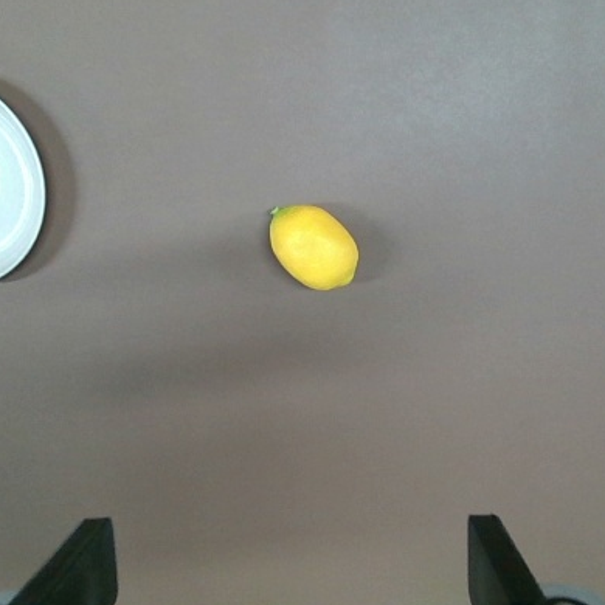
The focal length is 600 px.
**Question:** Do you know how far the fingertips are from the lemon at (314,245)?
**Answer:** About 36.1 centimetres.

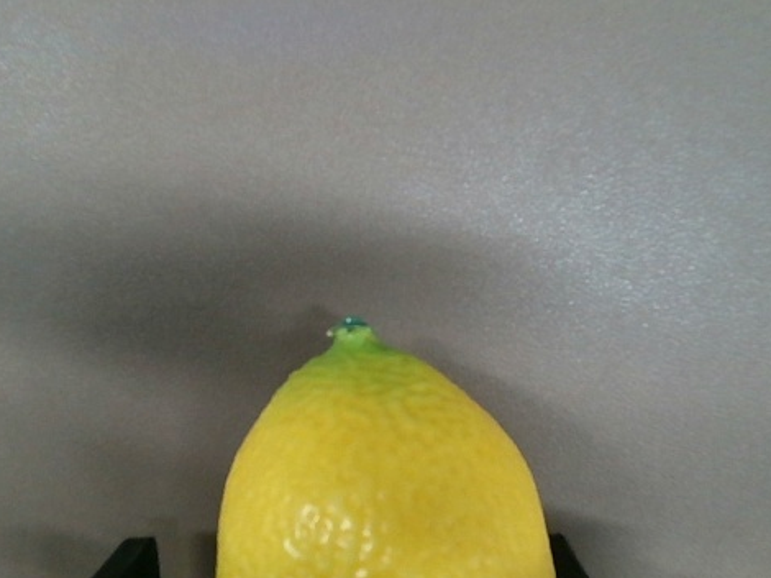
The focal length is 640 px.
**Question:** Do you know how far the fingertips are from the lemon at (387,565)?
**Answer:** About 7.2 centimetres.

